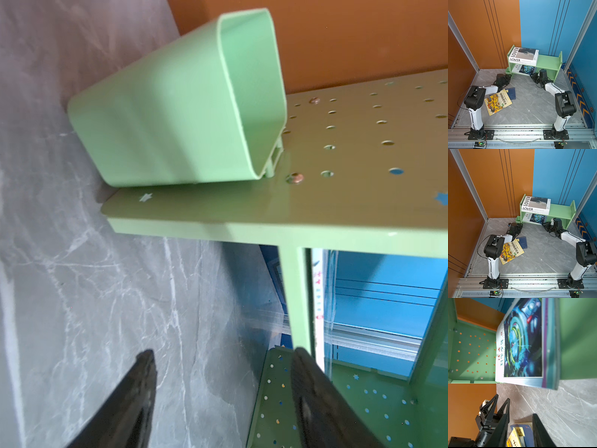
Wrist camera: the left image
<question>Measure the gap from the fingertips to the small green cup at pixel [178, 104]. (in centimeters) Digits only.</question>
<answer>9.7</answer>
